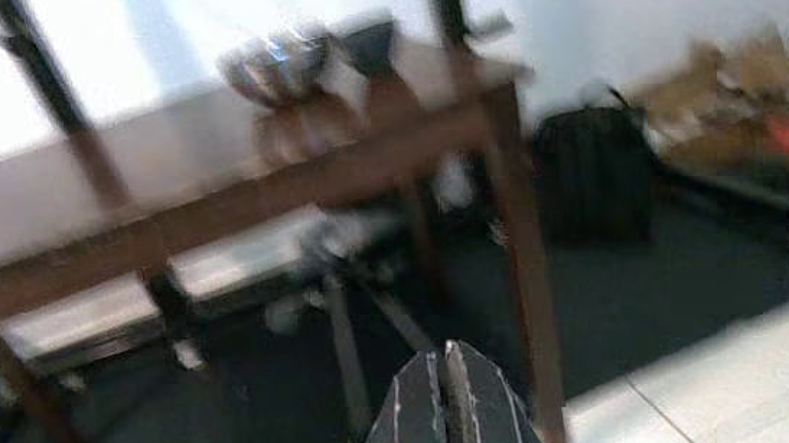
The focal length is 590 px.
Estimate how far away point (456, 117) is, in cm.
63.1
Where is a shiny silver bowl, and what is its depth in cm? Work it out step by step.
Pixel: (273, 71)
Opposite edges: (229, 83), (326, 59)
Span in the image = √((326 − 229)² + (83 − 59)²) = 100 px
Physical span ≈ 13.8 cm
Depth = focal length × physical span ÷ span in the image = 590 × 13.8 ÷ 100 = 81.4 cm
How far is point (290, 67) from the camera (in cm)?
76.9
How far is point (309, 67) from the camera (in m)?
0.78
